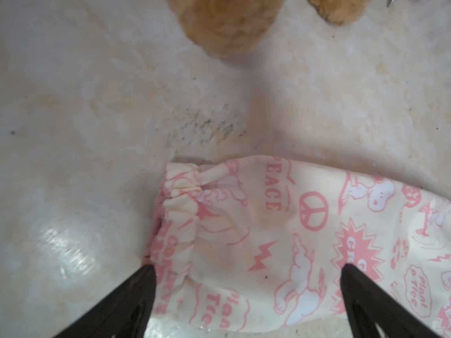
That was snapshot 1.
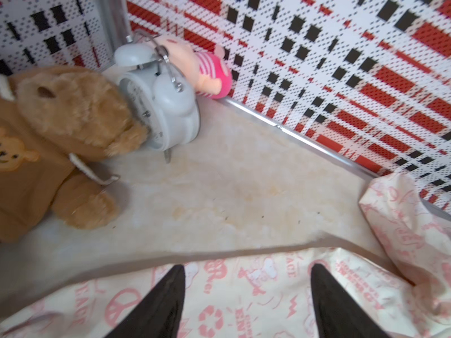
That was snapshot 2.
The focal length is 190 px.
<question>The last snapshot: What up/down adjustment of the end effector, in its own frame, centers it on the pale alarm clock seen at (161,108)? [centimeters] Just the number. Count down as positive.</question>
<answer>-4.6</answer>
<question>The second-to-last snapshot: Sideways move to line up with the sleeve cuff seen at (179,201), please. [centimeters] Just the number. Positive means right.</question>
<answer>-4.3</answer>
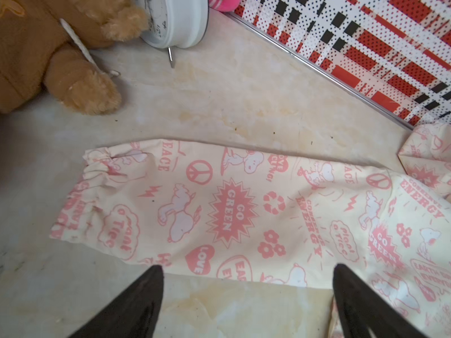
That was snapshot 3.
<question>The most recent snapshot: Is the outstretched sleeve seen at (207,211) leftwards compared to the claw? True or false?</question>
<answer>true</answer>
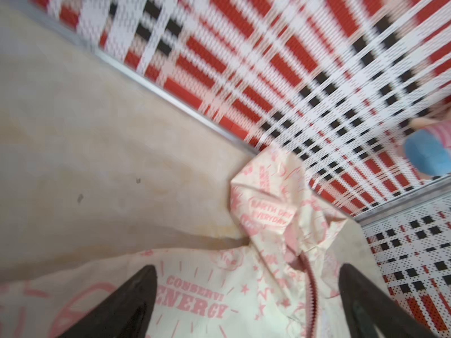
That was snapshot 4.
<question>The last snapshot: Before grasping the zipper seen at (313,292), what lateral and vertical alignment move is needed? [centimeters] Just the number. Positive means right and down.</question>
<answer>9.0, 16.9</answer>
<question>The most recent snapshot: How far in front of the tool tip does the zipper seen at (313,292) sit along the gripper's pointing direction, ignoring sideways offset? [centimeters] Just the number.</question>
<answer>9.5</answer>
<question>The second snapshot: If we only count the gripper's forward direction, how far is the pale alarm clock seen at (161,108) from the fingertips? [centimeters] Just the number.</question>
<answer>16.4</answer>
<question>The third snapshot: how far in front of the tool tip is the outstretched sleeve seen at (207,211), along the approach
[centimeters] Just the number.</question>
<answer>10.9</answer>
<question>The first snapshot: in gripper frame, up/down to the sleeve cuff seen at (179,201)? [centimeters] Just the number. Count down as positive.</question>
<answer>-1.5</answer>
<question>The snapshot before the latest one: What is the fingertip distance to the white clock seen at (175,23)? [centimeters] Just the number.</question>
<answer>25.9</answer>
